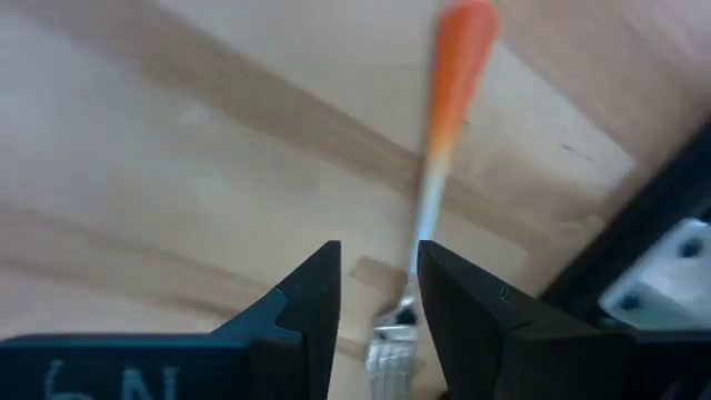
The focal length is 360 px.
Prompt: How far ahead along the tool axis is the black rail located at (641, 220) from the TCP? (in inches)
Response: Around 1.8 inches.

Prompt: How much should the claw move across and up or down to aim at the coral-handled fork located at (436, 157)? (in inches)
Response: Right: 0.8 inches and up: 0.9 inches.

Prompt: For this frame, decide whether the end effector is aligned with the black rail located at (641, 220) to within 2 inches. Answer yes or no.
Response: No.

Prompt: Question for the scene: gripper goes 0.8 inches ahead in its facing direction — is the coral-handled fork located at (436, 157) still beyond it? Answer yes or no.
Response: Yes.

